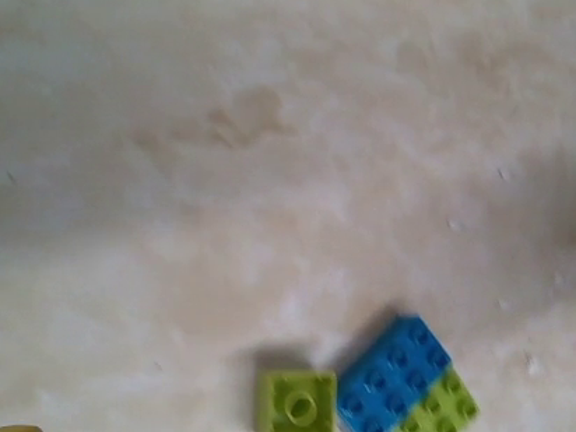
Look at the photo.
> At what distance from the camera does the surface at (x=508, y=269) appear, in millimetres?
316 mm
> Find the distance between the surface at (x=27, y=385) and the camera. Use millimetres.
223 mm
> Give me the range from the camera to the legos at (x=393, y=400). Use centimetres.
25.1 cm
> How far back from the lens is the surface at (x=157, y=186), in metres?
0.256 m
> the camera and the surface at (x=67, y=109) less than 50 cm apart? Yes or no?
yes
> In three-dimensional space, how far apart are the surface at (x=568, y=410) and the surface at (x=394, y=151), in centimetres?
18.8 cm
